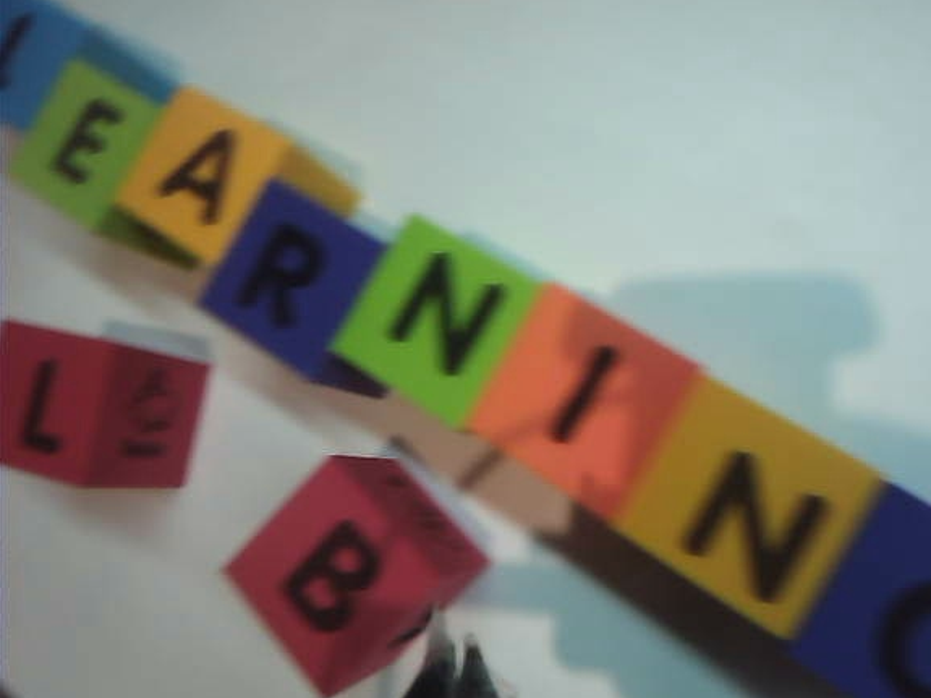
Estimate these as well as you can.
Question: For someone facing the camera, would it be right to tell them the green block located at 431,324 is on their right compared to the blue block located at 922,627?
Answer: Yes

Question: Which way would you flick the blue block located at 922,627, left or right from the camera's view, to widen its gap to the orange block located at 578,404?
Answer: Right

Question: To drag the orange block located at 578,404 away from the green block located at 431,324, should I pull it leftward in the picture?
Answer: No

